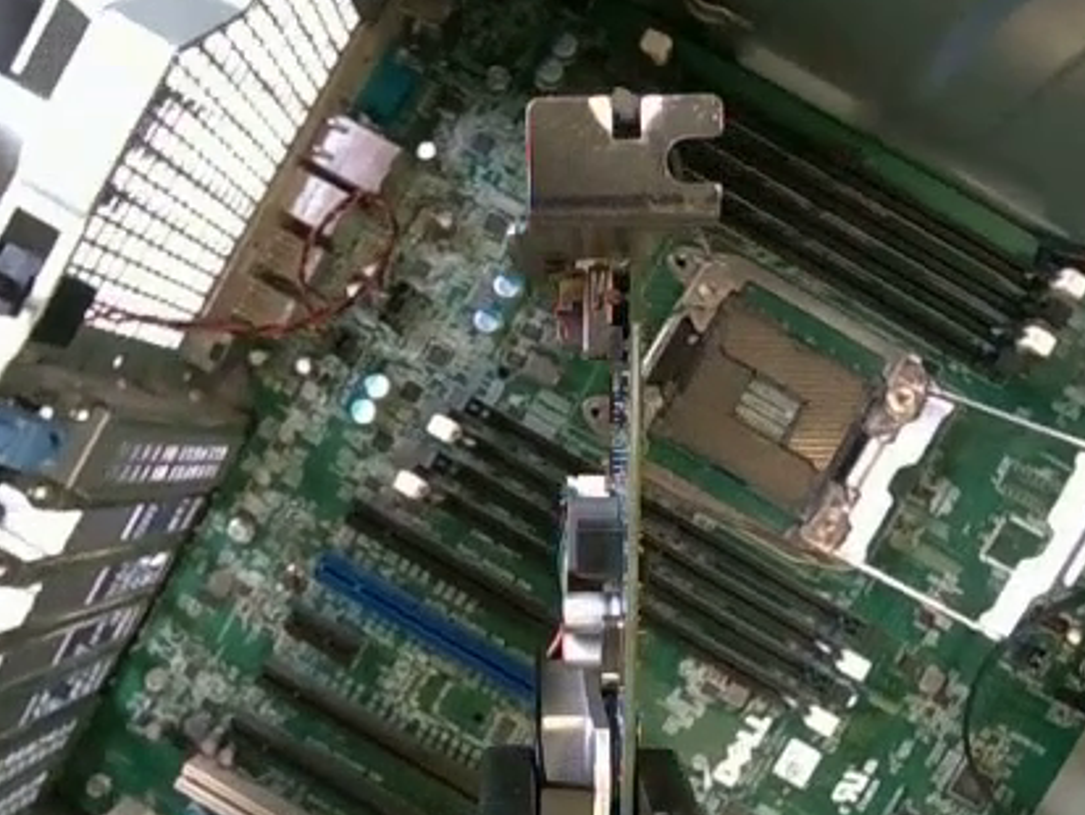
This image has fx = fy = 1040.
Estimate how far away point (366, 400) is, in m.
0.331
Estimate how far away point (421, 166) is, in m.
0.336
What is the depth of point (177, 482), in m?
0.301
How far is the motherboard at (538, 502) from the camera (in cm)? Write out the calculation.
True size ≈ 29.3 cm
Edge pixels: (246, 350), (1055, 771)
Size in the image = √((1055 - 246)² + (771 - 350)²) = 912 px
Depth = focal length · true size / size in the image = 1040 · 29.3 / 912 = 33.4 cm
